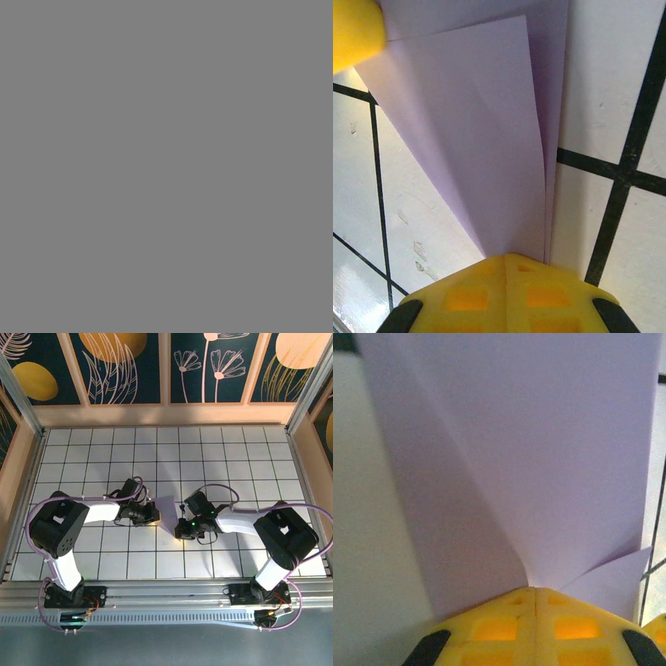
Relative to the gripper, how far over to the left or right is the paper seen at column 550, row 458, in meters? Tell me briefly. Answer: 0.006m to the right, roughly.
With 0.028m more along my pointing direction, would I still be short of the paper seen at column 550, row 458? Answer: no
